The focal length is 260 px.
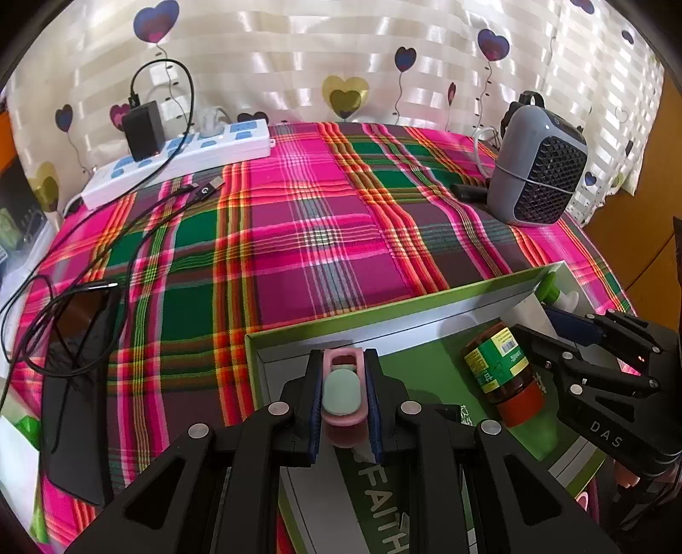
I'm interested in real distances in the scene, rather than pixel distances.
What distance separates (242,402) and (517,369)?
0.146 meters

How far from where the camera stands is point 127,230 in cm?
17.8

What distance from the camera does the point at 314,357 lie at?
0.363ft

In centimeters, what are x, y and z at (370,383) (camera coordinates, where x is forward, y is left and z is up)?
(9.4, -1.1, -3.5)

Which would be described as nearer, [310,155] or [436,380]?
[436,380]

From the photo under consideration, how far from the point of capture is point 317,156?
269 millimetres

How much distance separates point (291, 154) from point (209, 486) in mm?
302

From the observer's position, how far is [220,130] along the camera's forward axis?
24.8 cm

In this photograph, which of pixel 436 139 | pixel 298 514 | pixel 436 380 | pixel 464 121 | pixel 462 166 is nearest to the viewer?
pixel 298 514

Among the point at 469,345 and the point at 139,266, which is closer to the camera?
the point at 469,345

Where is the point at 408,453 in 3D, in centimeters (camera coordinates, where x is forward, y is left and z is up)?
(6.5, -2.0, -4.8)

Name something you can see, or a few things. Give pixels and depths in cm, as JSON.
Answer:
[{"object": "green box", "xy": [426, 309], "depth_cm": 13.6}]

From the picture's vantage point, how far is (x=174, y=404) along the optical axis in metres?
0.113

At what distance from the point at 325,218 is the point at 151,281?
144 millimetres

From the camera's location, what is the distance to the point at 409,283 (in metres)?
0.175

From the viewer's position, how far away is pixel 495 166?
0.199 meters

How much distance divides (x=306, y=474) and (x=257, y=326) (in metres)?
0.085

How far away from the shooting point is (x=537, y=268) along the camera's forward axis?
0.492 feet
